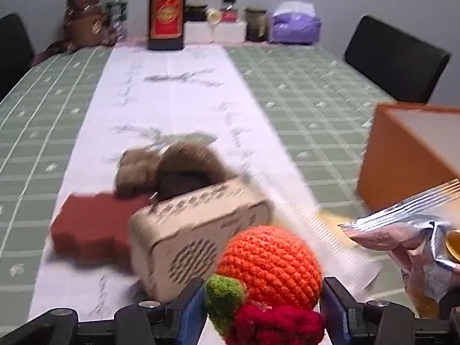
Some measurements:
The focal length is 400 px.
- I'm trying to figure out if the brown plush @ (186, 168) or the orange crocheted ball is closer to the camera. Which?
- The orange crocheted ball
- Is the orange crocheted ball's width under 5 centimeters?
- Yes
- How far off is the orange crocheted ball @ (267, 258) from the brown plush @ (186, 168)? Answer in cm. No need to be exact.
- About 24 centimeters
